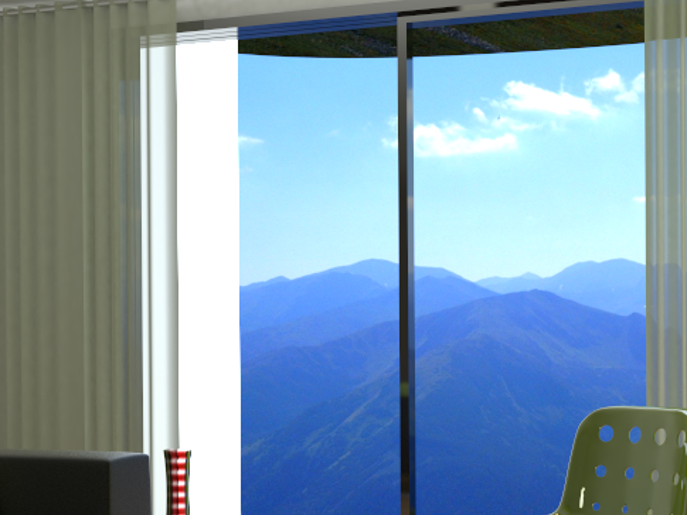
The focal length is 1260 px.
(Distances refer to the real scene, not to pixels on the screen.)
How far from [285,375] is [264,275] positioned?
0.96 metres

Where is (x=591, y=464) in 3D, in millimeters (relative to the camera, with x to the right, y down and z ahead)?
(693, 580, 3474)

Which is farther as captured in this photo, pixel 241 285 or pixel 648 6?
pixel 241 285

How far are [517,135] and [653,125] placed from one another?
6.58 m

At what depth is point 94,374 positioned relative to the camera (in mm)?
6002

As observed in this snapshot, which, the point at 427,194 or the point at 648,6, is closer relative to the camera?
the point at 648,6

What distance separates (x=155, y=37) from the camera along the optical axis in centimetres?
596

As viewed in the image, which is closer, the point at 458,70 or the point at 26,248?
the point at 26,248

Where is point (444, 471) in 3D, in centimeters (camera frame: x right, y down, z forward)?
(95, 202, 1168)

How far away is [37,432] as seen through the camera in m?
6.08

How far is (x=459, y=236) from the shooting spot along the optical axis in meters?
11.8

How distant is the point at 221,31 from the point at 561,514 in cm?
336

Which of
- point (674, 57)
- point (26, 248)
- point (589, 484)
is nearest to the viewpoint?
point (589, 484)

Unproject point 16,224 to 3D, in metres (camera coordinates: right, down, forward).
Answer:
(-1.60, -0.16, 6.17)

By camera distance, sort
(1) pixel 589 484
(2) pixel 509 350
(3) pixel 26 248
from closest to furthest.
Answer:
(1) pixel 589 484 < (3) pixel 26 248 < (2) pixel 509 350

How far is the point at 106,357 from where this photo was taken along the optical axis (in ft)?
19.6

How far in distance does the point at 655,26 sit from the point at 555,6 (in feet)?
1.55

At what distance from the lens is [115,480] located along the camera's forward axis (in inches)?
137

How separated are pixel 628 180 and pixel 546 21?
1.66m

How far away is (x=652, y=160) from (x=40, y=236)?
2884mm

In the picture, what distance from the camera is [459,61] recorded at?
39.2ft

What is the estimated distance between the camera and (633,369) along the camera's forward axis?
11333 millimetres

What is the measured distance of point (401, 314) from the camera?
5.66m
